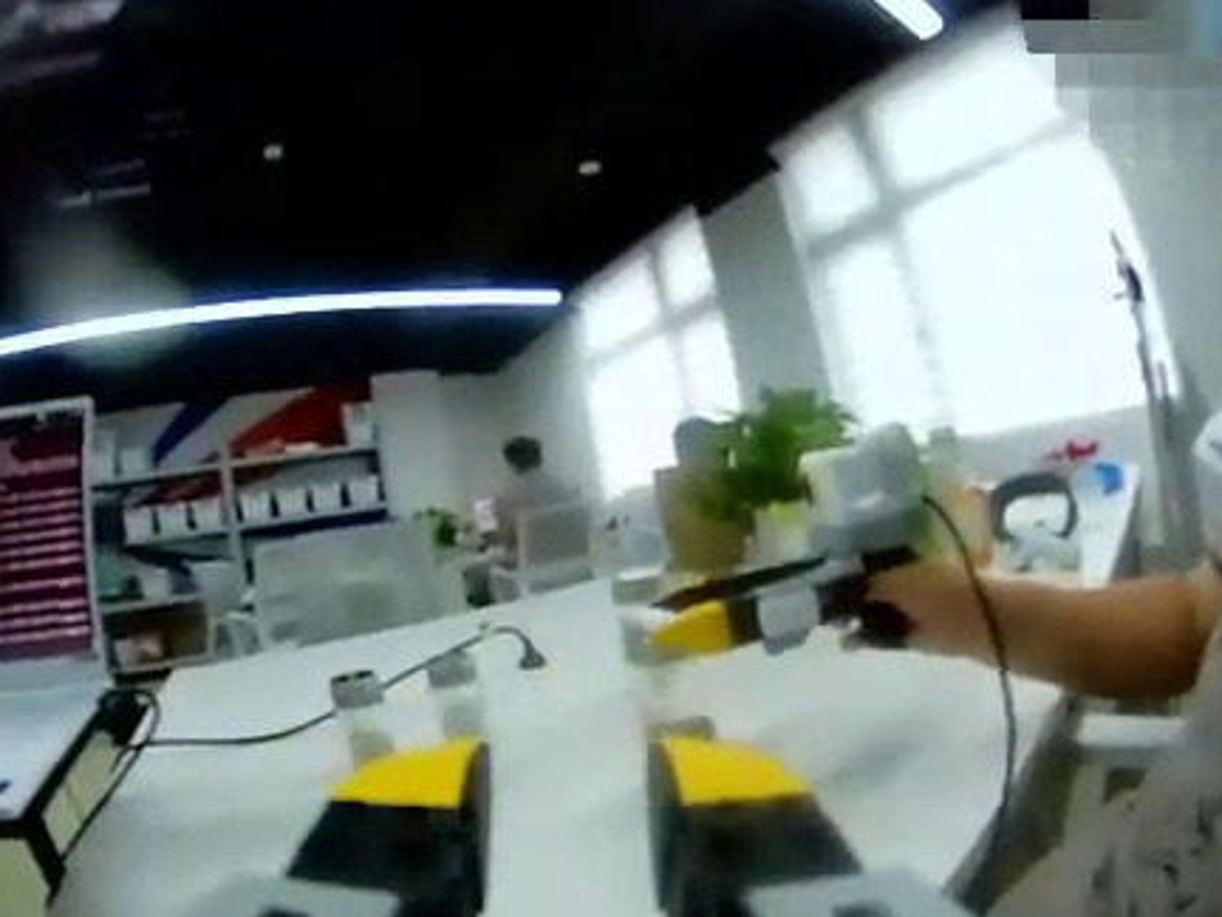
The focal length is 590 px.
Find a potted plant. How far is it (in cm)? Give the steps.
Location: (756, 491)
Edge pixels: (746, 531), (801, 391)
Size in the image = √((801 − 746)² + (531 − 391)²) = 150 px
Physical size ≈ 31.3 cm
Depth = focal length × physical size / size in the image = 590 × 31.3 / 150 = 123.1 cm
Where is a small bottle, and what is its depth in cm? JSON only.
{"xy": [360, 700], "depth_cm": 44.6}
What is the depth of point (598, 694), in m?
0.603
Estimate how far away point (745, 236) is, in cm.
313.6
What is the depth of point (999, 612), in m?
0.270
